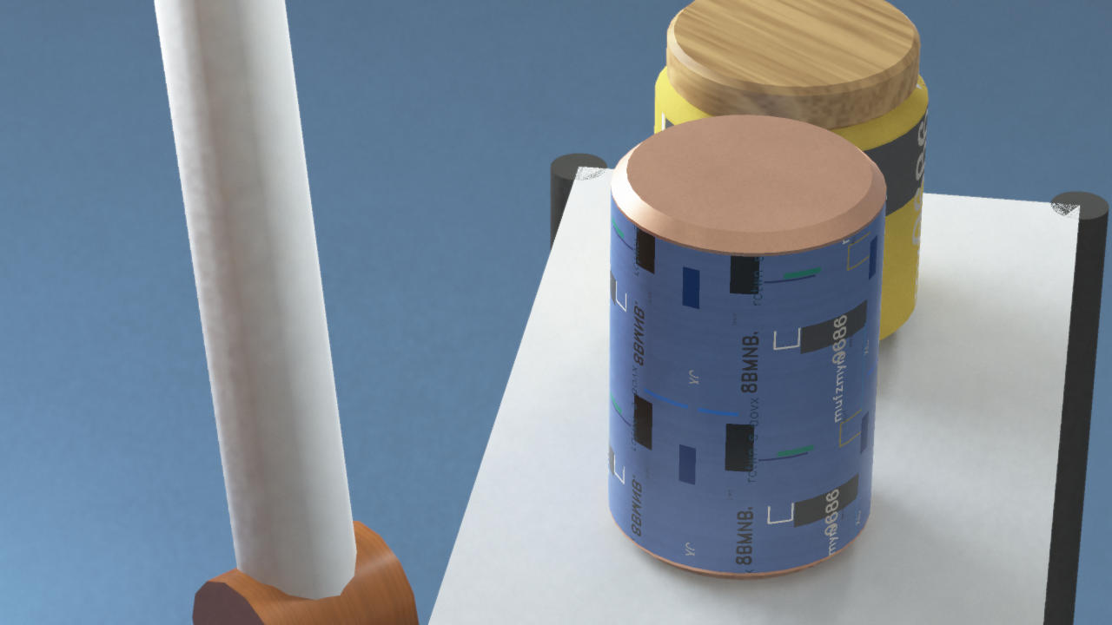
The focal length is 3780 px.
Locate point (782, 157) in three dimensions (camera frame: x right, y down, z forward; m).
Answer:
(0.061, -0.042, 1.020)

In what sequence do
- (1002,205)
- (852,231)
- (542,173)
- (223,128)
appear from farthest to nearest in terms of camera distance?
(542,173) → (223,128) → (1002,205) → (852,231)

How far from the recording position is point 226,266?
1.412m

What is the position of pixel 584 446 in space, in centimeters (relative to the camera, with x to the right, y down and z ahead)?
(0.8, 3.9, 109.9)

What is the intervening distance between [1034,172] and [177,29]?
88.3 cm

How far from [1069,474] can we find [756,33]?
0.757 ft

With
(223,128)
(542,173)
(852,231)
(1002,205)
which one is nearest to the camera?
(852,231)

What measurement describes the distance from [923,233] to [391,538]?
67.3 cm

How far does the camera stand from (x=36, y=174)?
7.070 feet

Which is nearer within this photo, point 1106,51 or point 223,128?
point 223,128

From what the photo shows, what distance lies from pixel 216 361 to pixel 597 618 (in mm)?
439

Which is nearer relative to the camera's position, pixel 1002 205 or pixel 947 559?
pixel 947 559

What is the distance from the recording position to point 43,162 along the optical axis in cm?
216.7

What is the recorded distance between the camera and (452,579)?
104.1cm

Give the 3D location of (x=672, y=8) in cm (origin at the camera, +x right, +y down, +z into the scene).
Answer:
(7.2, -18.9, 234.1)

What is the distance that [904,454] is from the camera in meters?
1.096

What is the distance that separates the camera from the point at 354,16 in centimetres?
233.1

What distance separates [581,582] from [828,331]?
102mm

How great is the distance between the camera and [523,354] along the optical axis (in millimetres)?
1144

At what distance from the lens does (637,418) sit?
1027 millimetres

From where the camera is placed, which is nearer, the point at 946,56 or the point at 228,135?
the point at 228,135

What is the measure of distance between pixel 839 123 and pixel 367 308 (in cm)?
95.0

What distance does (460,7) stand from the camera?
7.683ft
